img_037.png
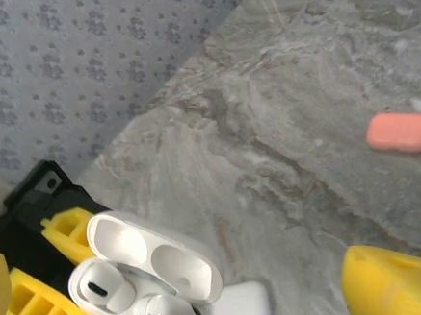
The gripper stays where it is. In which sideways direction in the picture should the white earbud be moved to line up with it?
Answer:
right
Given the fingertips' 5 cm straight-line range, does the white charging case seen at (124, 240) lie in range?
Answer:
no
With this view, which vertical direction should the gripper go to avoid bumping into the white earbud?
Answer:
up
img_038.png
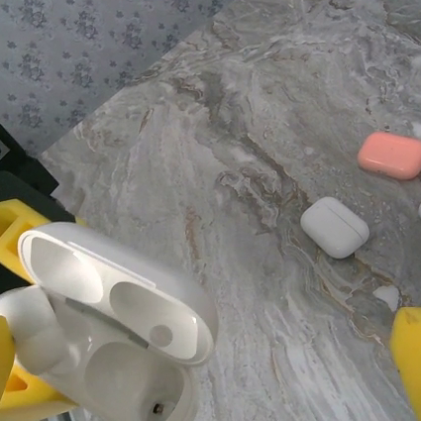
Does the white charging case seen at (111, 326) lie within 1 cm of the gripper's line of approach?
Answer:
no
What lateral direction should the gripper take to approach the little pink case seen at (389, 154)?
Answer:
right
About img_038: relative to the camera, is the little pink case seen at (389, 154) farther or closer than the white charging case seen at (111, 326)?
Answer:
farther
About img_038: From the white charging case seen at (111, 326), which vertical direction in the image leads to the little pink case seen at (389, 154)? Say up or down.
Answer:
up
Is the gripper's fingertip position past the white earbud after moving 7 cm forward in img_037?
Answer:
yes
